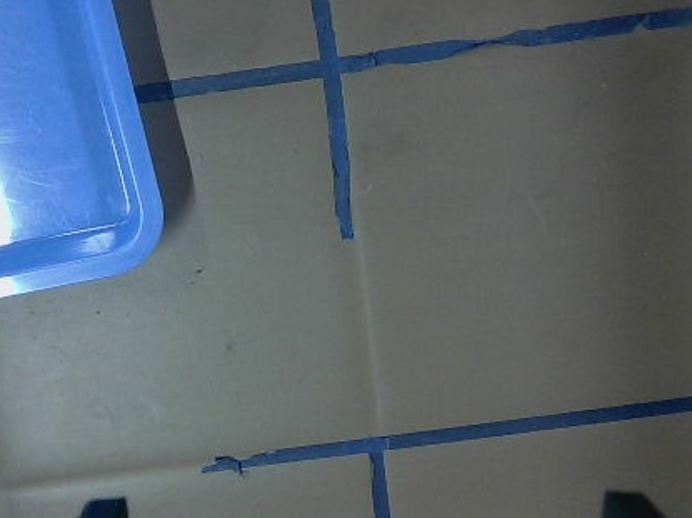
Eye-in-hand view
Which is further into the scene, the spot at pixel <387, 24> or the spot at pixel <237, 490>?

Of the spot at pixel <387, 24> and the spot at pixel <237, 490>, the one farther from the camera is the spot at pixel <237, 490>.

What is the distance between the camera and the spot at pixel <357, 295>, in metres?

The spot at pixel <357, 295> is at a depth of 0.476 meters.

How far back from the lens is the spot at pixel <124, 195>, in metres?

From where the picture was taken, the spot at pixel <124, 195> is about 0.449 meters away.

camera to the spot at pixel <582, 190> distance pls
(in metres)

The spot at pixel <582, 190> lies at roughly 0.465 meters from the camera.

